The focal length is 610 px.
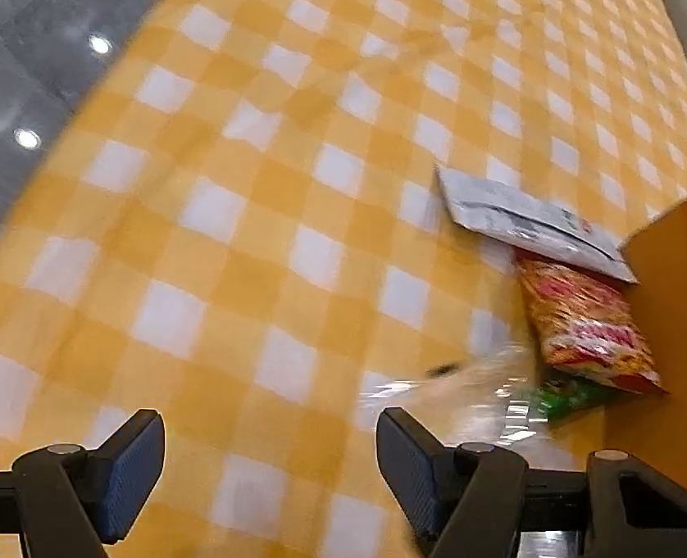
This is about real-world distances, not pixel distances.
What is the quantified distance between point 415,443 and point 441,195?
0.265 m

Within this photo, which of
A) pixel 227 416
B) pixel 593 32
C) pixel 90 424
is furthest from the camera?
pixel 593 32

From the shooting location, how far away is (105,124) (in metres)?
0.285

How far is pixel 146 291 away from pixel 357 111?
0.591 ft

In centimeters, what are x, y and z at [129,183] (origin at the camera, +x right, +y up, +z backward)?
(-10.1, 4.5, -27.5)

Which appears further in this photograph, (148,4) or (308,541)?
(148,4)

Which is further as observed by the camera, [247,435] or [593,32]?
[593,32]

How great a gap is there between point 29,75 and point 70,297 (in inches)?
26.35

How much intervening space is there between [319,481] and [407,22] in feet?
1.125

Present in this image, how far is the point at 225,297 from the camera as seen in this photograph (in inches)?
10.71

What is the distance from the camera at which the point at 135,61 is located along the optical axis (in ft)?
1.023

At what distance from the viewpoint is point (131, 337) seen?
0.244 m

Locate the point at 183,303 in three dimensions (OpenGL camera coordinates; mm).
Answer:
(-70, -11, -261)

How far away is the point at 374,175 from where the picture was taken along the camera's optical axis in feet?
1.135

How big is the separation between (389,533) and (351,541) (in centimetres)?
1.9

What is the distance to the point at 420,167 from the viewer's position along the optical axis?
36.6cm

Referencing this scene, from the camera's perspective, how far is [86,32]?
2.699 ft

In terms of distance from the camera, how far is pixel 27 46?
2.510 ft

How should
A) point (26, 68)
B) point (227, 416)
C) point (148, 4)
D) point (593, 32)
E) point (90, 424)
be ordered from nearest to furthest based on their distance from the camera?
point (90, 424) < point (227, 416) < point (593, 32) < point (26, 68) < point (148, 4)

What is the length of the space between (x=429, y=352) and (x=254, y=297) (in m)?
0.093

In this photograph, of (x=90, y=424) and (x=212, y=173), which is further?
(x=212, y=173)

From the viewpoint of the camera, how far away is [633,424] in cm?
32.0

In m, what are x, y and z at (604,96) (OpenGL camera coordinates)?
(0.255, 0.173, -0.534)
